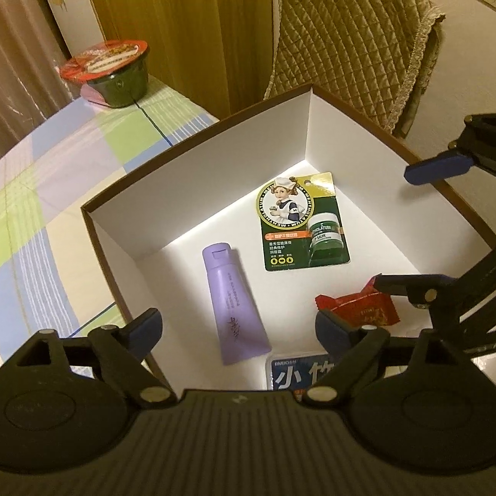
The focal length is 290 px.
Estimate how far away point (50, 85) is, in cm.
100.0
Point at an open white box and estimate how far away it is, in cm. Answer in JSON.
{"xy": [264, 152], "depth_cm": 28.8}
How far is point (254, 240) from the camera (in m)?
0.302
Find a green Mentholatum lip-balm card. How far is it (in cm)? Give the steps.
Pixel: (302, 225)
Edge pixels: (261, 227), (340, 216)
Span in the image = sqrt((340 - 261)^2 + (227 - 216)^2) = 80 px
Actual span ≈ 8.5 cm
Distance = focal length * actual span / span in the image = 290 * 8.5 / 80 = 30.8 cm
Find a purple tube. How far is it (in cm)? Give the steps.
Pixel: (233, 301)
Edge pixels: (213, 244), (248, 359)
Span in the image = sqrt((248 - 213)^2 + (359 - 244)^2) = 120 px
Actual span ≈ 11.2 cm
Distance = focal length * actual span / span in the image = 290 * 11.2 / 120 = 27.1 cm
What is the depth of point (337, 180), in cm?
31.3
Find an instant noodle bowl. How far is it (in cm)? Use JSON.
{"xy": [111, 72], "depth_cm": 35.1}
